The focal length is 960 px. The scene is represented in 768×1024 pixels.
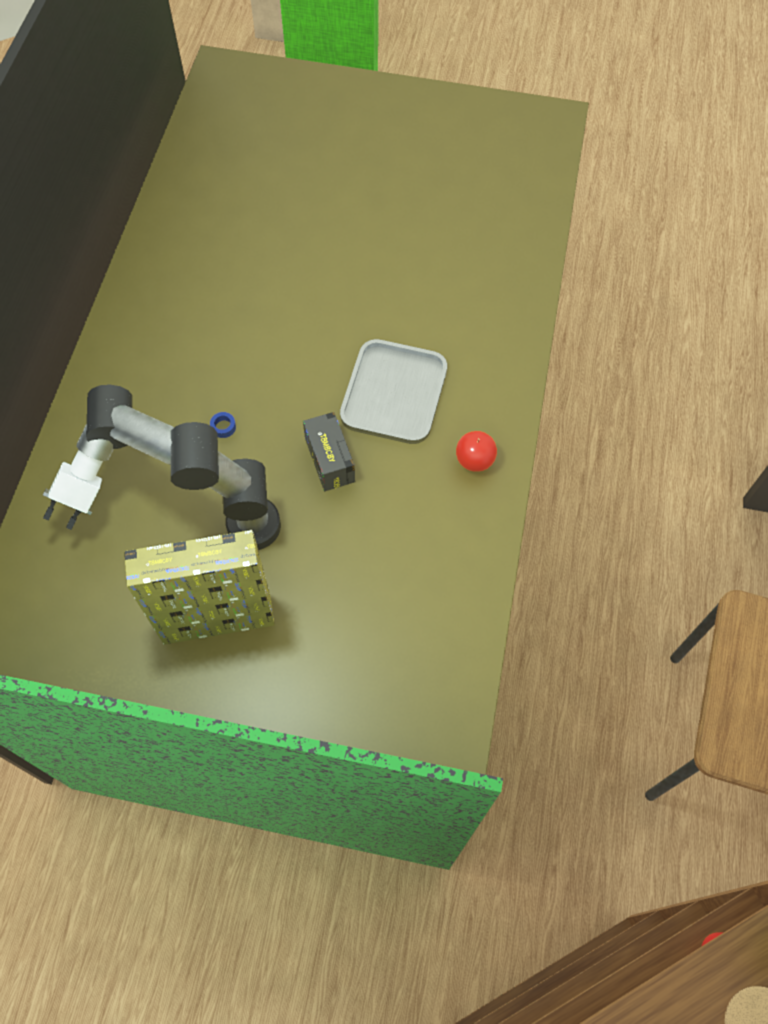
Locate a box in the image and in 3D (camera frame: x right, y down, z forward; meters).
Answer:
(201,586), at (-0.284, 0.116, 1.499)

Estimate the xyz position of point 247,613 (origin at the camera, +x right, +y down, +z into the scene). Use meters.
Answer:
(-0.232, 0.173, 1.638)

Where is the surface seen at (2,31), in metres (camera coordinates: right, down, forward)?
(-1.121, -1.411, 2.830)

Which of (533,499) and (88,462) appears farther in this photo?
(533,499)

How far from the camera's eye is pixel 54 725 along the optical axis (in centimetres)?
165.4

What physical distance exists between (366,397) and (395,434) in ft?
0.360

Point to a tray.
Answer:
[394, 391]

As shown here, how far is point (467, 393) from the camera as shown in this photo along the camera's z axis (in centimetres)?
193.3

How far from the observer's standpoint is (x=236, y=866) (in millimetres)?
2386

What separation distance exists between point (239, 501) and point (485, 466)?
482mm

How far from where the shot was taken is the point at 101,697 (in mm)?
1450

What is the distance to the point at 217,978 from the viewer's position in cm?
227.6

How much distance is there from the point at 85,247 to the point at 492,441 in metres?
0.996

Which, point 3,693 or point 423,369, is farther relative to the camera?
point 423,369

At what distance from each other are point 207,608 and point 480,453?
58.1 cm

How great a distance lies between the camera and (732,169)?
134.40 inches

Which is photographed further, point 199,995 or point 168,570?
point 199,995

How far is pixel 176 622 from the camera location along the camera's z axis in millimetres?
1615

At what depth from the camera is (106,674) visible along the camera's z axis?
5.495 feet
